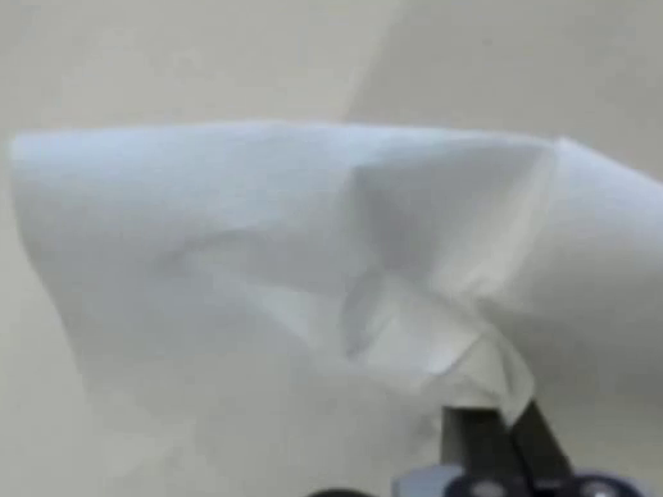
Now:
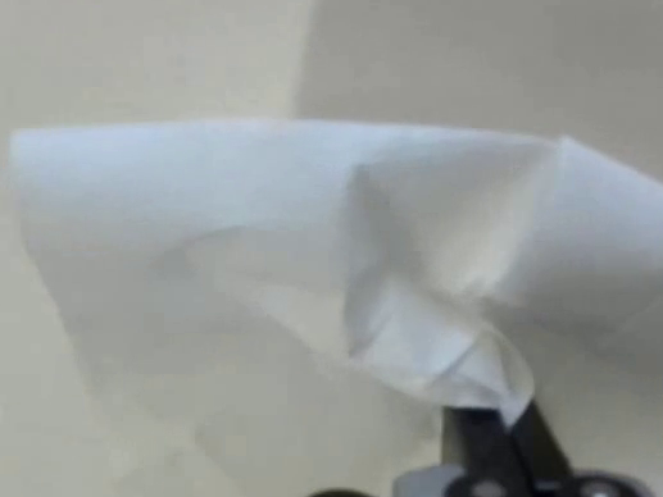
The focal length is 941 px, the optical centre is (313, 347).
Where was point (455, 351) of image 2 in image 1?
moved
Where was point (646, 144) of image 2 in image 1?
out of view
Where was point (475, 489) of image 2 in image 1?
on the gripper
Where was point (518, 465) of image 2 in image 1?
on the gripper
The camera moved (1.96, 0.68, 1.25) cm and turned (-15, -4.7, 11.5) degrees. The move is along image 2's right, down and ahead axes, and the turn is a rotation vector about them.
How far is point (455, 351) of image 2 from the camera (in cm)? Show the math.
Match in image 1: it moved, so can't triangulate
Depth by eye ≈ 16.0 cm
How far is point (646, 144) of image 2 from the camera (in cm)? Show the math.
Match in image 1: out of view, so can't triangulate
Depth by eye ≈ 17.4 cm
